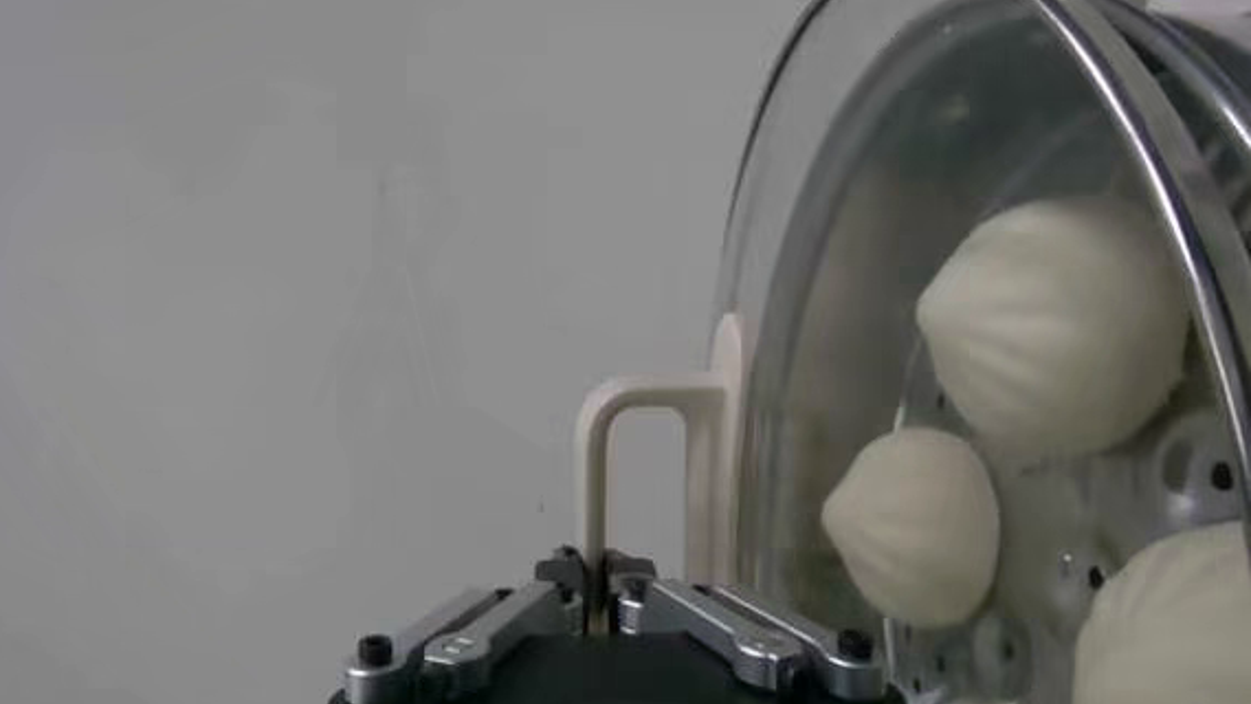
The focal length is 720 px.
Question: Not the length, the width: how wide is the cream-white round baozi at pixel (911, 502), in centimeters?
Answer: 6.2

